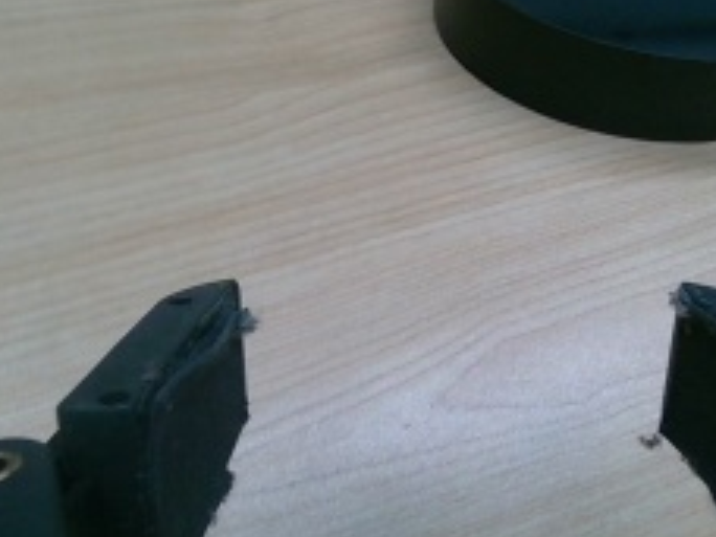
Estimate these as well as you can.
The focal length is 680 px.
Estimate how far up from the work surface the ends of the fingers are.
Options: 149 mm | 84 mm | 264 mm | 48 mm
48 mm
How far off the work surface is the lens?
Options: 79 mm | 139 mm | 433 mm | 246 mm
139 mm
